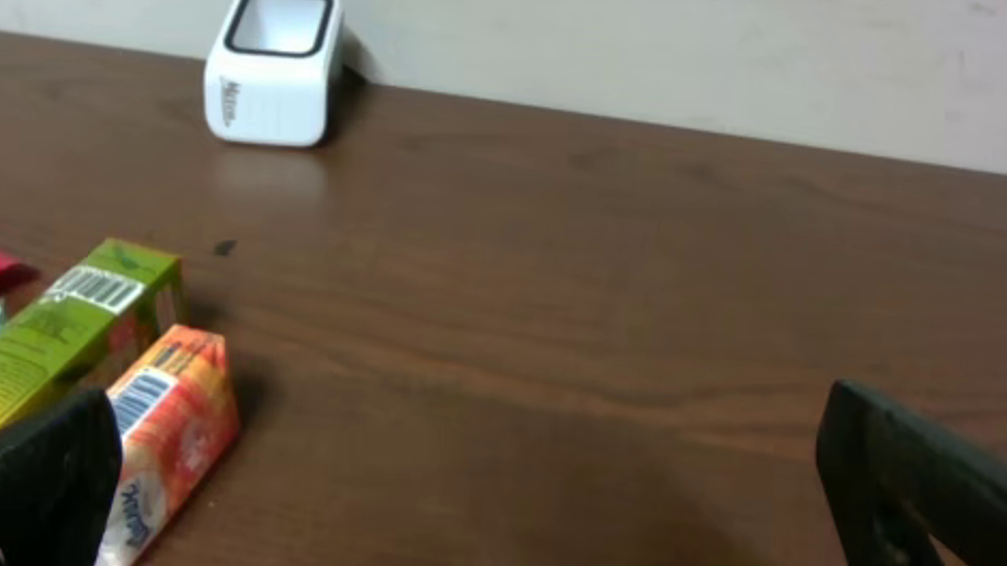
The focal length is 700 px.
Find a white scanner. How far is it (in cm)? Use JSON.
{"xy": [273, 69], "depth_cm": 48.5}
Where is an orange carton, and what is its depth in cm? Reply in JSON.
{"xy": [172, 397], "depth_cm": 23.9}
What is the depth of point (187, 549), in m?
0.245
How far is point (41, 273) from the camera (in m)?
0.369
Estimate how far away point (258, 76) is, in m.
0.485
